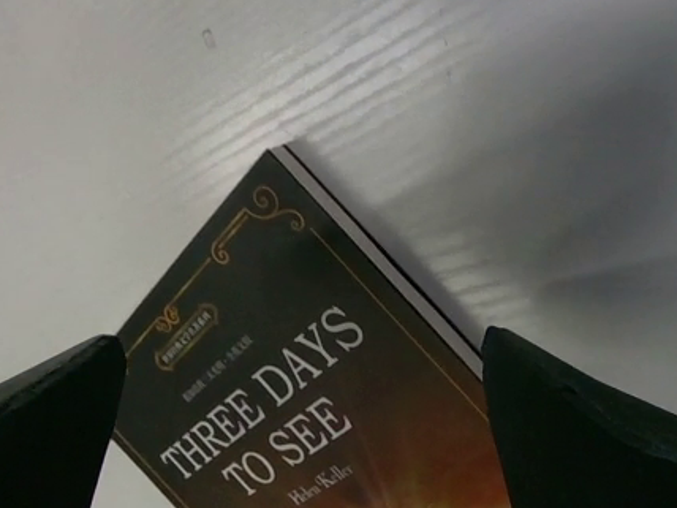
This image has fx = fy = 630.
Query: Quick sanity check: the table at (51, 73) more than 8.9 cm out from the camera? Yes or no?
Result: Yes.
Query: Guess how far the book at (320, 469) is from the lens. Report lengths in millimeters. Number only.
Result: 204
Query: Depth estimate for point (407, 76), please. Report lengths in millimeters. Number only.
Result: 155
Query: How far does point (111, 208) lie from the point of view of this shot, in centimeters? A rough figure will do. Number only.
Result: 21
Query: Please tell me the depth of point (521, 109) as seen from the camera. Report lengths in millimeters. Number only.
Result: 148
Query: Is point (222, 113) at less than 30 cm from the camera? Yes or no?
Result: Yes.
